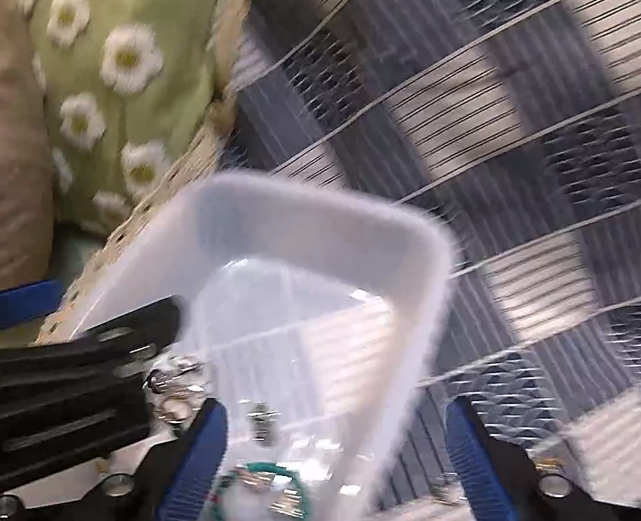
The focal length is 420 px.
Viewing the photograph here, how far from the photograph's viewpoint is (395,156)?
0.31 meters

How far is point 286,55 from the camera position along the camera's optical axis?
31.7 centimetres

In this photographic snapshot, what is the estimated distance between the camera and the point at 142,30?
0.24 m

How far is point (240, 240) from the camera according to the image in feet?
1.17

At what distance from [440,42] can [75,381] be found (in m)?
0.28

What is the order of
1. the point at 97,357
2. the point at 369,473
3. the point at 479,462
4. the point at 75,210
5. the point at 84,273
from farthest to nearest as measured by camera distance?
the point at 75,210
the point at 84,273
the point at 369,473
the point at 97,357
the point at 479,462

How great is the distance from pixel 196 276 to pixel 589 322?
1.068 ft

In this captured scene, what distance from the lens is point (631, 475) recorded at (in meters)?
0.20

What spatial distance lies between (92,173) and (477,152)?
312 millimetres

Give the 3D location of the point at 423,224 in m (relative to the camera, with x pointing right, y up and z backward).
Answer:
(0.070, 0.025, -0.280)

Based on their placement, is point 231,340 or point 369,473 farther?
point 231,340

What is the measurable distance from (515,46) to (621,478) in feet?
0.99

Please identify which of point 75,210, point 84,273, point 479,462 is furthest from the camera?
point 75,210

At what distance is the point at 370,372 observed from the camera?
0.931 feet

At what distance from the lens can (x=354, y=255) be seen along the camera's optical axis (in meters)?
0.32

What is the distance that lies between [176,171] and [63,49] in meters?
0.15

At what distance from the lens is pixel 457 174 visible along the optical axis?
0.981 ft

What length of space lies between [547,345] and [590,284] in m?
0.06

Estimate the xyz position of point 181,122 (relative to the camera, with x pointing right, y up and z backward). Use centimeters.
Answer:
(-10.8, 10.9, -30.3)

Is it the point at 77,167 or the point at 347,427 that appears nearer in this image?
the point at 347,427

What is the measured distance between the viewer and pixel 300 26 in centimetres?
29.2

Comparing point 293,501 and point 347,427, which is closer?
point 293,501

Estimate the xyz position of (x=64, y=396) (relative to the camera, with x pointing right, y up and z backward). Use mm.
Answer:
(-70, -36, -95)
